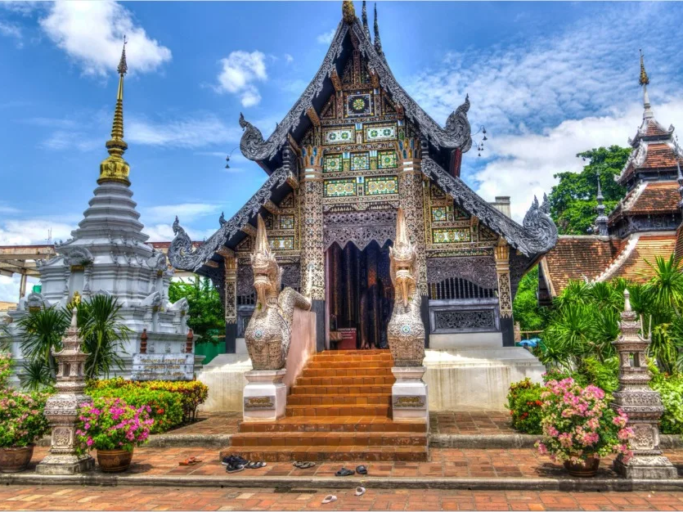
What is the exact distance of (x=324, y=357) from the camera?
10.2 metres

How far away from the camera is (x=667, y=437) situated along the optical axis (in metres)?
7.21

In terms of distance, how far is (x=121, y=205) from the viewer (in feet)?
58.7

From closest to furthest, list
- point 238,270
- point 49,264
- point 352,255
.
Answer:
point 238,270
point 352,255
point 49,264

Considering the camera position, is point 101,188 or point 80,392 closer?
point 80,392

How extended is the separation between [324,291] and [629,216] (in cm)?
1385

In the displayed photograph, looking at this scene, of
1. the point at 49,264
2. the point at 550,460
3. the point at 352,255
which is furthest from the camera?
the point at 49,264

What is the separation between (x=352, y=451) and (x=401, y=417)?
88 centimetres

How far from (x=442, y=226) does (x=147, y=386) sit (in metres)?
6.33

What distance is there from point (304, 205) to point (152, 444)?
5.40m

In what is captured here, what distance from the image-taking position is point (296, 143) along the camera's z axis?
453 inches

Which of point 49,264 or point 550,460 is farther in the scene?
point 49,264

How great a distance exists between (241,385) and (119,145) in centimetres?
1167

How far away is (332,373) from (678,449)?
538 cm

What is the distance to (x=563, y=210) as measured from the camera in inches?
1212

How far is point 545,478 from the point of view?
5.65 m

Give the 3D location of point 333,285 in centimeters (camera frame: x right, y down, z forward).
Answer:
(-19, 69, 1277)

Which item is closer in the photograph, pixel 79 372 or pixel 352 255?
pixel 79 372

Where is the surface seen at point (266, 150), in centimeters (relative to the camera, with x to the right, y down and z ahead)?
(-148, -209, 1063)

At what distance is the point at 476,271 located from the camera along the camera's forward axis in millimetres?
10595

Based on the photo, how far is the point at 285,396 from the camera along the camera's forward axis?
8.44 meters

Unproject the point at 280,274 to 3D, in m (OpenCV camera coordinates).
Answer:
(-0.95, 0.29, 8.41)

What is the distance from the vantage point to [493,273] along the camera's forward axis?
34.6 ft
